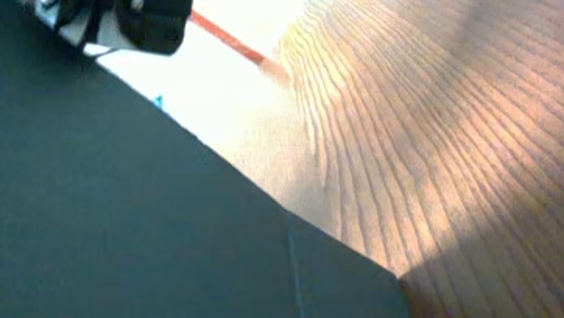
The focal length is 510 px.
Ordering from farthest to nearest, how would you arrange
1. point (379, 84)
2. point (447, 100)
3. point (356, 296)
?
point (379, 84) → point (447, 100) → point (356, 296)

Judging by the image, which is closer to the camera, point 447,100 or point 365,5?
point 447,100

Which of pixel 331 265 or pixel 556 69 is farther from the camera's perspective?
pixel 556 69

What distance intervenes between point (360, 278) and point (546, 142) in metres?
0.110

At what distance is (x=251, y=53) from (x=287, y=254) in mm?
750

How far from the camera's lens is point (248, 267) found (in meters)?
0.202

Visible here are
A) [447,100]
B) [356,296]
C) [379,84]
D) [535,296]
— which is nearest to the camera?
[535,296]

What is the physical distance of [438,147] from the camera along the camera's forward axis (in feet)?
1.089

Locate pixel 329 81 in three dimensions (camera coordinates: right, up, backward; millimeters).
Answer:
(49, 83, -567)

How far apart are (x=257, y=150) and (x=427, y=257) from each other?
40.3 centimetres

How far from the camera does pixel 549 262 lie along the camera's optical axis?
0.222 metres

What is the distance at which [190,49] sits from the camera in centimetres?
93.7

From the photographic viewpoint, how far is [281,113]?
66.0 cm

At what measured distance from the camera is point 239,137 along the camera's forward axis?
0.785m

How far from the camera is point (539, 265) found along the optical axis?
0.225m

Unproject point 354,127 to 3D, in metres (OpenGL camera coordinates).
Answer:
(0.061, 0.027, -0.452)

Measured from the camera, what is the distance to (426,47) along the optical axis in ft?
1.371

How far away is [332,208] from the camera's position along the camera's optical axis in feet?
1.340

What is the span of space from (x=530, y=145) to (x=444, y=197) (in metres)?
0.052

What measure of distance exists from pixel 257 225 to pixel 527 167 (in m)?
0.135

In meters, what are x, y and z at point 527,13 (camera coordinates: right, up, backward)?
(0.146, 0.087, -0.331)

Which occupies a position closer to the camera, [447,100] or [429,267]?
[429,267]
